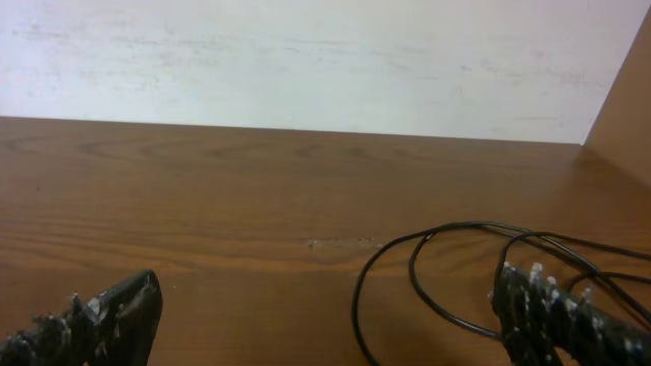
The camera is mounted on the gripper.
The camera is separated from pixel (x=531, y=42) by 22 in.
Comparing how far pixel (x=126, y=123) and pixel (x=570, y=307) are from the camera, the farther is pixel (x=126, y=123).
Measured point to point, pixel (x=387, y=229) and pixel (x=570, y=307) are 13 in apart.
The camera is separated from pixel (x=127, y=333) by 3 in.
